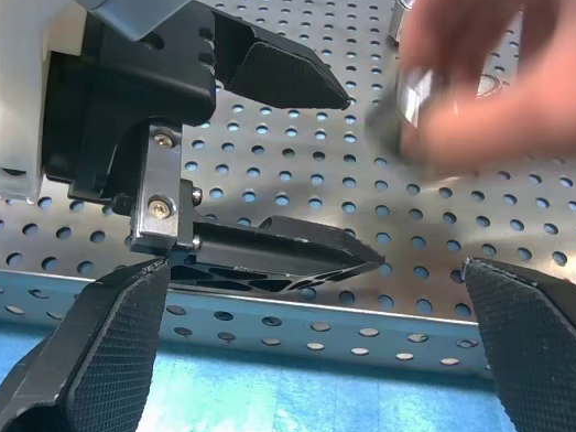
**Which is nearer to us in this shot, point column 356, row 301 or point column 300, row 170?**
point column 356, row 301

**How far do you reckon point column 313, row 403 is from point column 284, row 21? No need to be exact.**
26 centimetres

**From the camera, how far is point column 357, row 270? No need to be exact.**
15 centimetres

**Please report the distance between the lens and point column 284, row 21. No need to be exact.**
31 centimetres

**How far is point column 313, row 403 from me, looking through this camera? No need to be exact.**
15 centimetres

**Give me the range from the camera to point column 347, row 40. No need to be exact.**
30 centimetres

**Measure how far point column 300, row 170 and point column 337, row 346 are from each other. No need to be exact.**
9 centimetres

